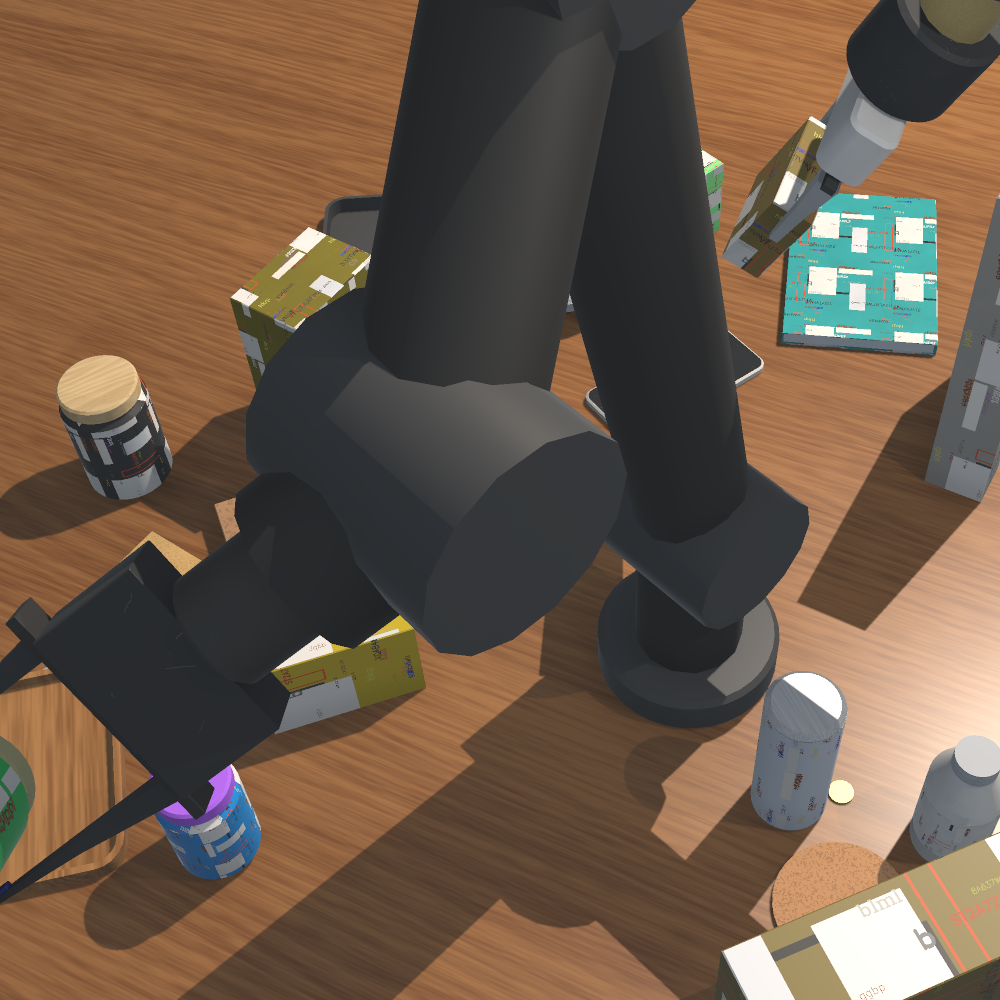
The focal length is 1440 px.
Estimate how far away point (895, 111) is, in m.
0.84
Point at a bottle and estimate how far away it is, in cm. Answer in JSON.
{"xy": [958, 798], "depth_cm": 92.9}
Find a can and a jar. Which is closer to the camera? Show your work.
Can: at (797, 749), depth ≈ 92.4 cm
Jar: at (113, 427), depth ≈ 117.5 cm
Comparison: 92.4 < 117.5
Answer: can
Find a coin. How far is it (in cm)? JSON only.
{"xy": [841, 792], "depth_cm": 103.1}
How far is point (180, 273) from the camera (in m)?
1.43
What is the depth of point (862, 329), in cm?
129.9
